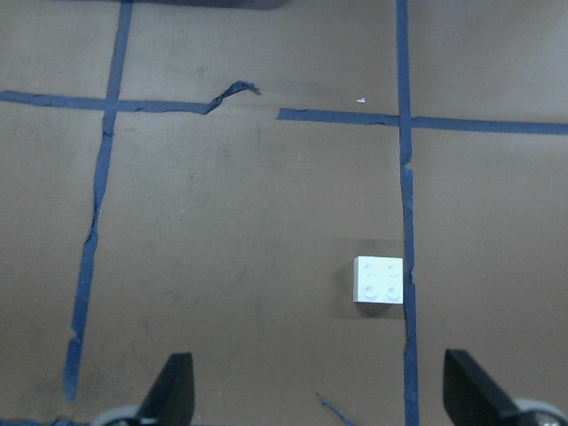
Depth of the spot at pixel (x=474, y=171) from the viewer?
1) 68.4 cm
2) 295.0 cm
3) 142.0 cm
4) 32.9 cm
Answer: 4
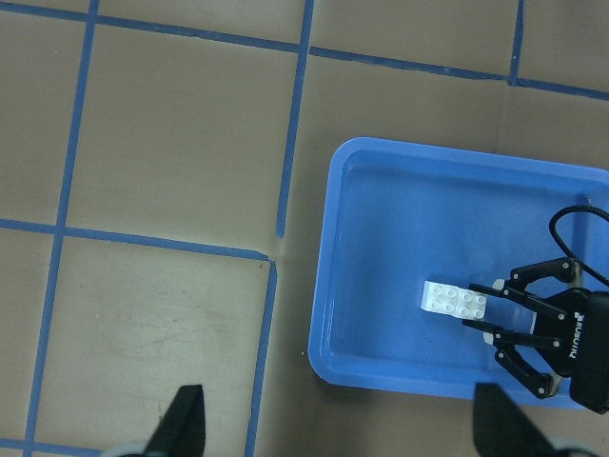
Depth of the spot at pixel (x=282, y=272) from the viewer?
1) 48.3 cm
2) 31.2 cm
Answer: 1
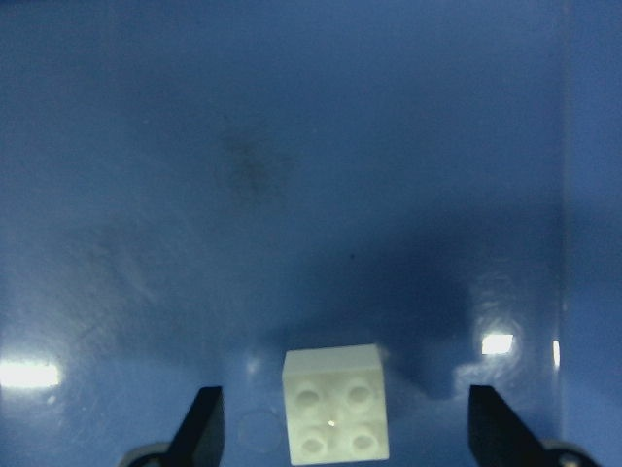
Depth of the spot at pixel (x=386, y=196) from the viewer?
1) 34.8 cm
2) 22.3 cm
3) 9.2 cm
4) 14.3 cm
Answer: 4
